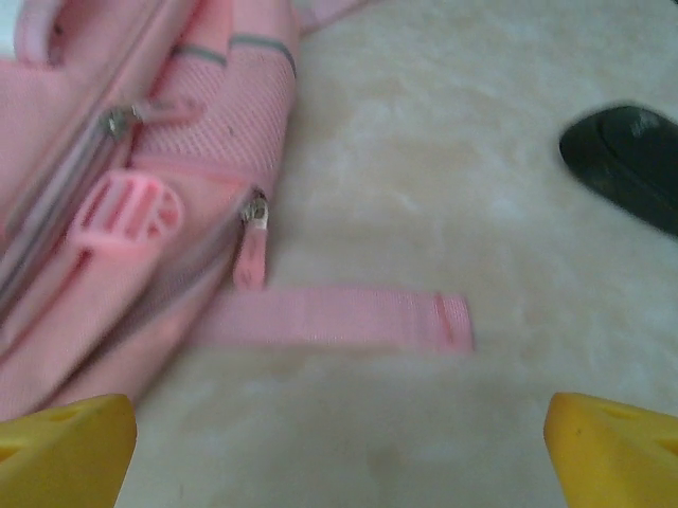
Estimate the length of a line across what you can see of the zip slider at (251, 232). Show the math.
Real size ~ 4.1 cm
Opposite edges: (248, 289), (253, 199)
Apparent size = sqrt((253 - 248)**2 + (289 - 199)**2) = 90 px
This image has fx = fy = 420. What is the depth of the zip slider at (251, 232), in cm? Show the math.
Distance from the camera = focal length * real size / apparent size = 420 * 4.1 / 90 = 19.1 cm
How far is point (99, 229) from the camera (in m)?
0.15
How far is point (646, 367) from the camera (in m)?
0.17
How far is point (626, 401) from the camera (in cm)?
15.8
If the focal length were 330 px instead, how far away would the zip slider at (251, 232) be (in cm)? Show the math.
Distance from the camera = focal length * real size / apparent size = 330 * 4.1 / 90 = 15.0 cm
